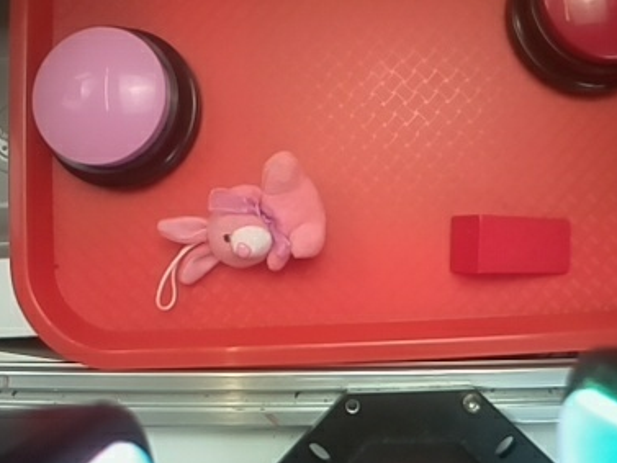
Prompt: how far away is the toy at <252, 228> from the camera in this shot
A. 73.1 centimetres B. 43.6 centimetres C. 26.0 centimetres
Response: C

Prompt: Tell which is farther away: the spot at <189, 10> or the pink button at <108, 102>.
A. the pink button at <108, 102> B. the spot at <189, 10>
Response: B

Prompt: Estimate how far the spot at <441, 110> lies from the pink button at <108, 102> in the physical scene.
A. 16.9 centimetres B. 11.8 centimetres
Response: A

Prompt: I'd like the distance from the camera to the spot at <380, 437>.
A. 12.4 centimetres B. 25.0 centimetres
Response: B

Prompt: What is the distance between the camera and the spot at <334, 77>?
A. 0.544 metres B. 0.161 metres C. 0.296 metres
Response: C

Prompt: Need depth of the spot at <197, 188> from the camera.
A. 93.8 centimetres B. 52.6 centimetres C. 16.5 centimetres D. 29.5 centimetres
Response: D

